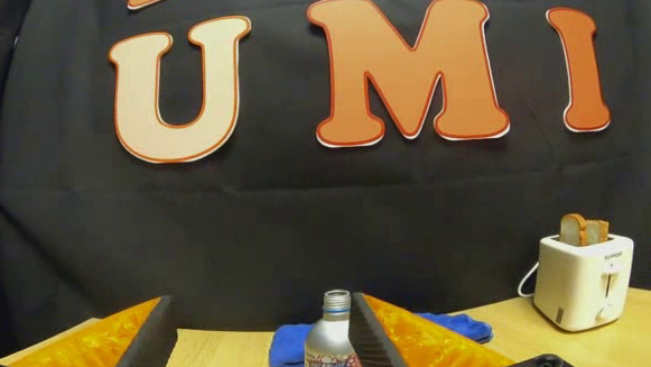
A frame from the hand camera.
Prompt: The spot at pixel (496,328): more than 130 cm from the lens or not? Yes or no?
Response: No.

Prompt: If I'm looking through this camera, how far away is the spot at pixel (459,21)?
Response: 58.6 cm.

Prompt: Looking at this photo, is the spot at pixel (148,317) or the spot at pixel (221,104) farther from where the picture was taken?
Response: The spot at pixel (221,104).

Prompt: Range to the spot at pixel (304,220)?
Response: 58.9 cm.

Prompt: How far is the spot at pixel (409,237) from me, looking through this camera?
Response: 60.0 cm.

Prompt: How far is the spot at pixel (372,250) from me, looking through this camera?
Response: 60.1 cm.

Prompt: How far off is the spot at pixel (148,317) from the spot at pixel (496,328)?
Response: 60.8 cm.

